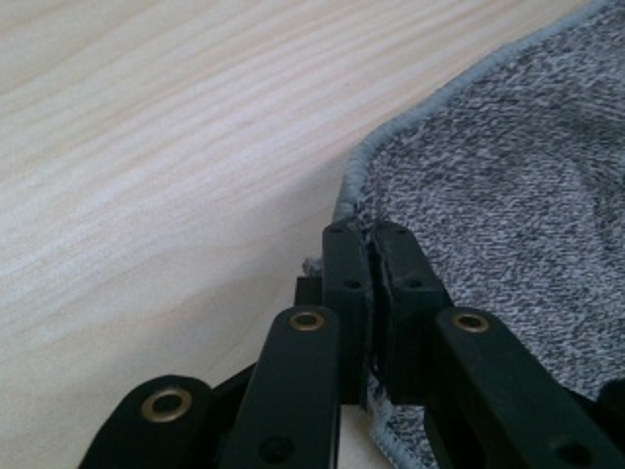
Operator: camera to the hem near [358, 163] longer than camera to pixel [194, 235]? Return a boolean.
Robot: false
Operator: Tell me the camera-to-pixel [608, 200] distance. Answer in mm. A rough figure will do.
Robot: 168
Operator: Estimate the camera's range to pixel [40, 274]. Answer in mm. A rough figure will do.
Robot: 132
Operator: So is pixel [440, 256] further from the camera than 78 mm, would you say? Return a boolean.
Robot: true
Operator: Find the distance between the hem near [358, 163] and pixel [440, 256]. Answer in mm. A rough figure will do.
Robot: 48
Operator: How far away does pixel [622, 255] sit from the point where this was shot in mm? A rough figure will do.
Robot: 162
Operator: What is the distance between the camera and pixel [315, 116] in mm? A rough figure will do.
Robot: 171
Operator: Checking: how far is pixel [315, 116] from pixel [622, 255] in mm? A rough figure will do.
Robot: 133
